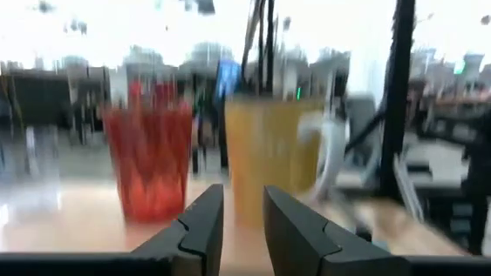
I want to know the distance between the gripper fingertips and the cup at (148, 160). [cm] 16.9 centimeters
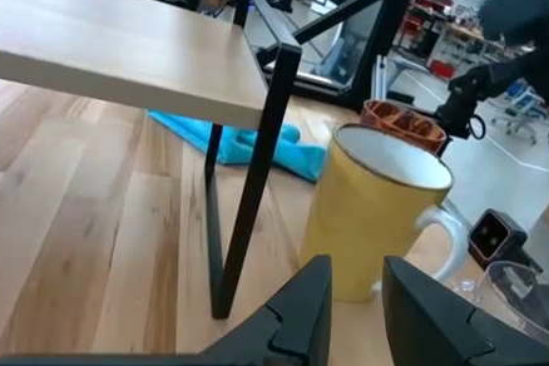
I want to know the distance between the gripper fingertips and the mug at (380, 214). [cm] 17.1 centimeters
